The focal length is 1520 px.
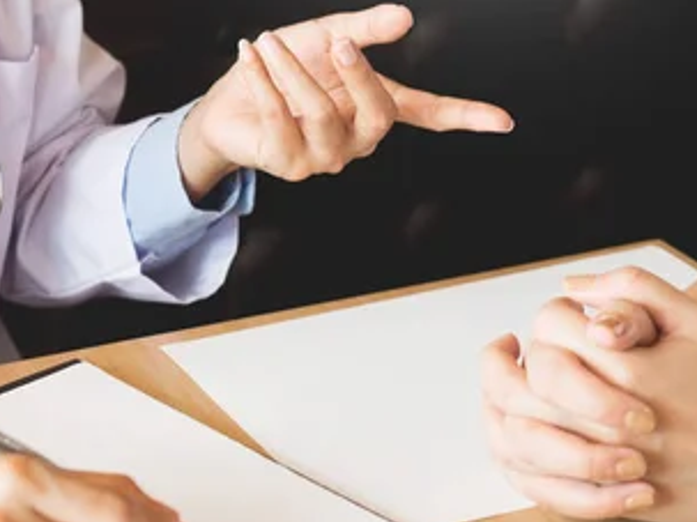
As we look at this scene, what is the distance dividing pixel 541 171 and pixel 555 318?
2.63 ft

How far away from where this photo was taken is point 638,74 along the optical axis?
154 cm

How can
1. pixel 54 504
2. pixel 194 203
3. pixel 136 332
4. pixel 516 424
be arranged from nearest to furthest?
pixel 54 504
pixel 516 424
pixel 194 203
pixel 136 332

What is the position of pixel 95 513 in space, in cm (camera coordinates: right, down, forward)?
(-10, 10, 60)

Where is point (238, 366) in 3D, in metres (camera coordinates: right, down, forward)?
(-0.06, 0.06, 0.83)

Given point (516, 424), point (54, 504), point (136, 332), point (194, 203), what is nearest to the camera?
point (54, 504)

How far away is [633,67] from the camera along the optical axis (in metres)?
1.53

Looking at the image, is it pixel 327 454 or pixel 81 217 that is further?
pixel 81 217

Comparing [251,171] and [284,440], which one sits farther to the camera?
[251,171]

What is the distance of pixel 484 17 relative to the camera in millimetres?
1438

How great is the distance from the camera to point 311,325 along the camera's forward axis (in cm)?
89

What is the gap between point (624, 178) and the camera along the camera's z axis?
1.58 m

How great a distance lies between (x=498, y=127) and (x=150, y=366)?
23 centimetres

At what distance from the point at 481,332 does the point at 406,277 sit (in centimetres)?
61

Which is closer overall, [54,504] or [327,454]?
[54,504]

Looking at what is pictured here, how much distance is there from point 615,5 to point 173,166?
2.10 feet

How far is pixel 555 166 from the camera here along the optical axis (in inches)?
60.3

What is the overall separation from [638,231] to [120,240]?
727 mm

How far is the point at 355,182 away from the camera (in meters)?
1.43

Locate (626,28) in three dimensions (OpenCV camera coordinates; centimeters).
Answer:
(27, -23, 151)

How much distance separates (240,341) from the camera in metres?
0.86

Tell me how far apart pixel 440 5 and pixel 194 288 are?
0.45 metres

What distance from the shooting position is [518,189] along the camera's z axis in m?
1.52
